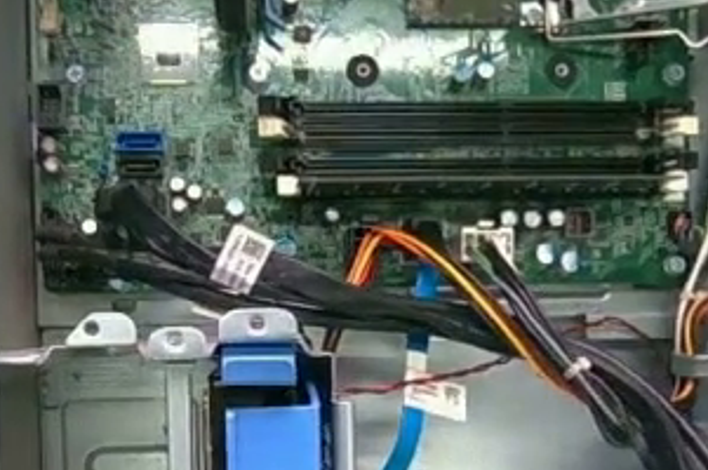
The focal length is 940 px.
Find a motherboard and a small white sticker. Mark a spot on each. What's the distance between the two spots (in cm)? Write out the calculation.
Motherboard: at (295, 38), depth: about 34.4 cm
Small white sticker: at (248, 250), depth: about 27.4 cm
Offset across the image: about 8.8 cm
Depth offset = 34.4 - 27.4 = 7.0 cm
Distance = sqrt(offset across the image^2 + depth offset^2) = sqrt(8.8^2 + 7.0^2) = 11.2 cm
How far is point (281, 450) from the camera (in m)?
0.209
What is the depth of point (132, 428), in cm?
36.1
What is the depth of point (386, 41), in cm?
34.7
